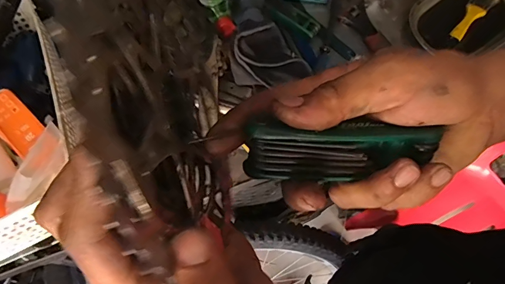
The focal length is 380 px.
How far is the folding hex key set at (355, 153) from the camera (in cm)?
20.9
